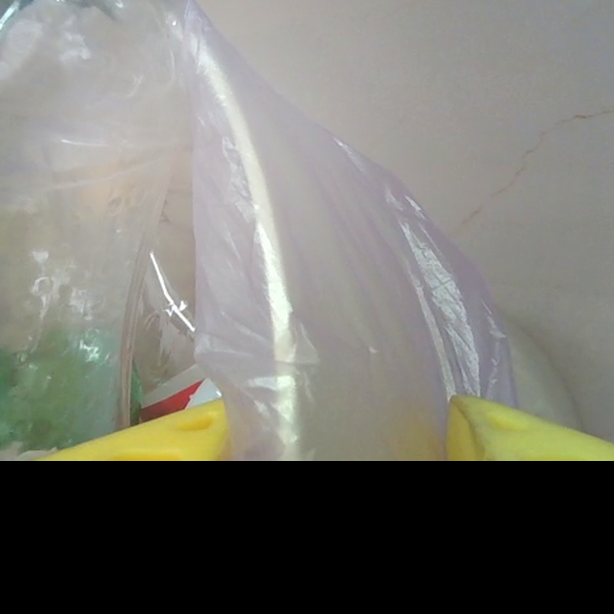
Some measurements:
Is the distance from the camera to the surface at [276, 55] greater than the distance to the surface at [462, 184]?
Yes
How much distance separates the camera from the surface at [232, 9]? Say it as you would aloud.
Sixty-seven centimetres
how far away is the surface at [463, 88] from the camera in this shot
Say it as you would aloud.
Forty-two centimetres
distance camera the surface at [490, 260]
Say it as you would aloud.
Thirty-six centimetres
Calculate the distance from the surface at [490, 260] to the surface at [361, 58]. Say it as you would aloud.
Twenty-five centimetres
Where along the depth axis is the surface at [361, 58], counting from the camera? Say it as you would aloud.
Fifty centimetres
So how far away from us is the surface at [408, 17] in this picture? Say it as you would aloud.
Forty-eight centimetres
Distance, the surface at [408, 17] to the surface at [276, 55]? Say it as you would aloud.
Seventeen centimetres
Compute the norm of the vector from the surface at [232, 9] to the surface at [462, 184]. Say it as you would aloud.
Forty-three centimetres
